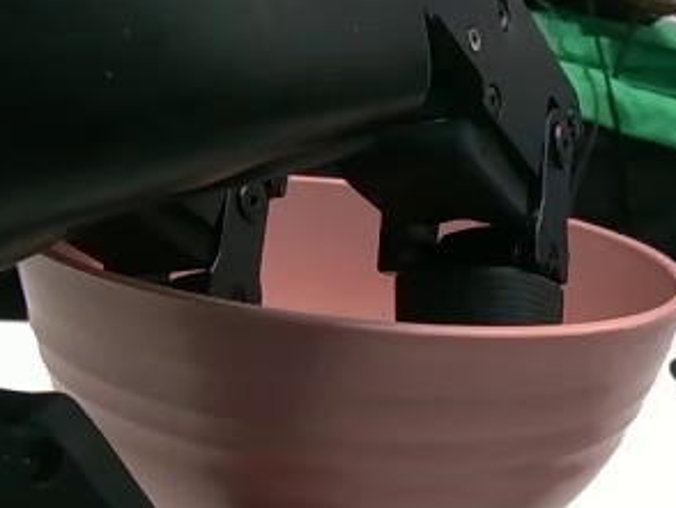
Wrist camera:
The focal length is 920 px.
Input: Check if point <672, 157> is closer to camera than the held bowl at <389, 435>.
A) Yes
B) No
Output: B) No
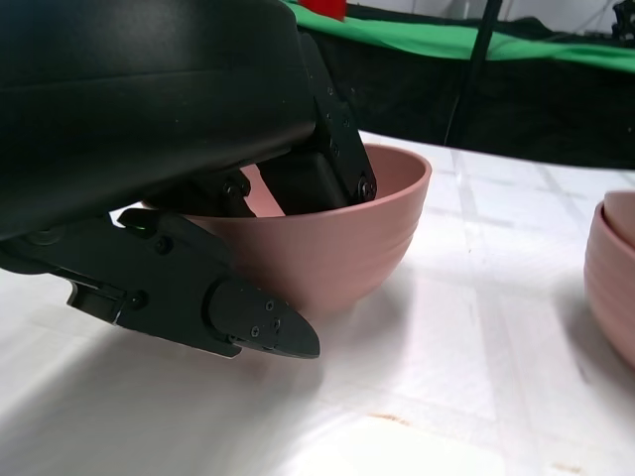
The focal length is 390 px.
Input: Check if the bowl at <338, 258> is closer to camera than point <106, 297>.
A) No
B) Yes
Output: A) No
